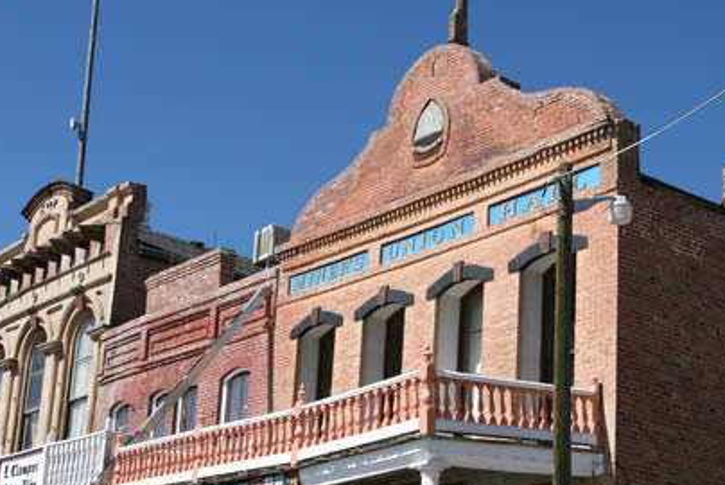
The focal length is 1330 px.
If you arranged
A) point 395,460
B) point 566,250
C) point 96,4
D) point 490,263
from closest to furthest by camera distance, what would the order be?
point 566,250
point 395,460
point 490,263
point 96,4

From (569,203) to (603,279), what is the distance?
4.37 metres

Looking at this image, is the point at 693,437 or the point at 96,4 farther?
the point at 96,4

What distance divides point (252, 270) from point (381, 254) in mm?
8901

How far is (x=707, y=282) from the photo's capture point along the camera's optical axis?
18.9m

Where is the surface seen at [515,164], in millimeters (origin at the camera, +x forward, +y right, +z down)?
(20015, 2315, -1179)

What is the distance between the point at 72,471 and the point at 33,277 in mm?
10608

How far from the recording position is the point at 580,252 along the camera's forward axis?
60.9 feet

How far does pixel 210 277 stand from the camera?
28.1 m

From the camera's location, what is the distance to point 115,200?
1272 inches

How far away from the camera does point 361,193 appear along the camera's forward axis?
2371 cm

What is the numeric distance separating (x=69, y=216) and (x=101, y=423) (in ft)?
22.1

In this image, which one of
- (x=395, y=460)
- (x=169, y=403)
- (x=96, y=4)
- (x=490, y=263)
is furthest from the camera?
(x=96, y=4)

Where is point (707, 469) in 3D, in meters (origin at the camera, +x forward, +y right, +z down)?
(18.11, 4.77, 3.13)

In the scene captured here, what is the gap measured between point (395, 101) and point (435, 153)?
1764 millimetres

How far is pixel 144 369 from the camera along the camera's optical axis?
94.9 ft

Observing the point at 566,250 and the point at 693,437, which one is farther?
the point at 693,437

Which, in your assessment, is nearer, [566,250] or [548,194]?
[566,250]

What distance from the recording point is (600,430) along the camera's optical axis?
684 inches

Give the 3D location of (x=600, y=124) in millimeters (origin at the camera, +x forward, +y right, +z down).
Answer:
(18535, 3330, -1648)

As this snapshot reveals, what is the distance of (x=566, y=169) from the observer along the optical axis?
46.5 ft

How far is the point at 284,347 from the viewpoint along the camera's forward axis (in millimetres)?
24551

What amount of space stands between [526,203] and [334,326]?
5.21m
